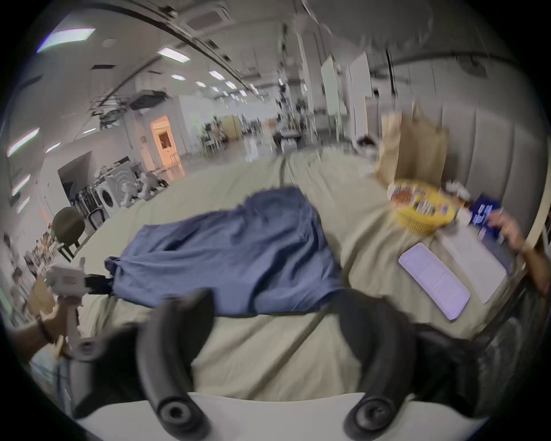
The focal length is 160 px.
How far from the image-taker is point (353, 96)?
2.38 m

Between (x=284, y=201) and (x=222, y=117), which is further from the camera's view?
(x=222, y=117)

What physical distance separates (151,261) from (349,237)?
0.49 metres

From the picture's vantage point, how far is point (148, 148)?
5.51m

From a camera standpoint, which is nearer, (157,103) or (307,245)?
(307,245)

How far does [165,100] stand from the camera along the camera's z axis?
15.479 feet

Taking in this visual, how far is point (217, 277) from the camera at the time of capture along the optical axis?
0.28m

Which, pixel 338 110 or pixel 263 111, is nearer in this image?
pixel 338 110

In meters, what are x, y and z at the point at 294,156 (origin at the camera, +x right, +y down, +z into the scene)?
(0.106, -0.370, 0.896)

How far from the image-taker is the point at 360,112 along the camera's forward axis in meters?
2.35

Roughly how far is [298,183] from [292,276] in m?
0.39

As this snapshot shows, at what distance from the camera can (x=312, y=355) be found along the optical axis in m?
0.15

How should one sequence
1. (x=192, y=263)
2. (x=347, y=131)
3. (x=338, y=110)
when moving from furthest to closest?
(x=347, y=131) > (x=338, y=110) > (x=192, y=263)

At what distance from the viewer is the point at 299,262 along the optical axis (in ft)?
0.89

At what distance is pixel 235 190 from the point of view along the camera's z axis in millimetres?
618

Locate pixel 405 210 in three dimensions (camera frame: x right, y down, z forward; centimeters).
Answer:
(27.1, -2.1, 27.0)

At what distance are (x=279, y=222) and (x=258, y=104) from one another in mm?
7288

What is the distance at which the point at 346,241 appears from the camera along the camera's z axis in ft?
1.00

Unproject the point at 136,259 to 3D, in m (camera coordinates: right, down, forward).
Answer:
(-0.399, 0.112, 0.350)

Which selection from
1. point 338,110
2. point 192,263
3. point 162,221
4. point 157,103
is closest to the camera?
point 192,263

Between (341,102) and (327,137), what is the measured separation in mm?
1214

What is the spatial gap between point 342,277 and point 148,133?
28.361ft

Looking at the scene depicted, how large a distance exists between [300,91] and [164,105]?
5840 millimetres
